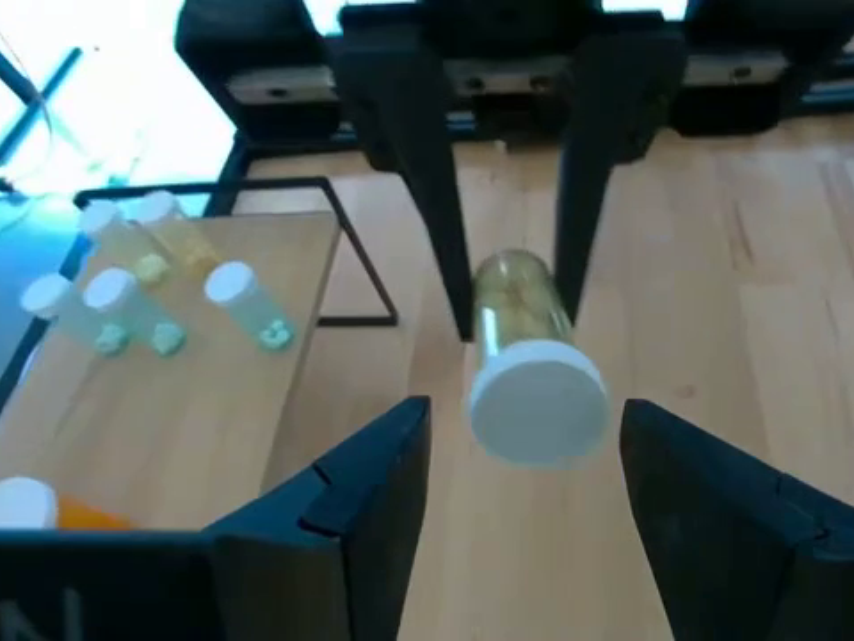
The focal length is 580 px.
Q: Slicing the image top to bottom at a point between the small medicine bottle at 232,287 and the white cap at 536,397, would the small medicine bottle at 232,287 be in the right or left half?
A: Left
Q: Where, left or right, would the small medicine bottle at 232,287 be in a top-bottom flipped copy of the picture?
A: Left
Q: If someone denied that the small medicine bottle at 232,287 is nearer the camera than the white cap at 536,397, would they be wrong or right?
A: Right
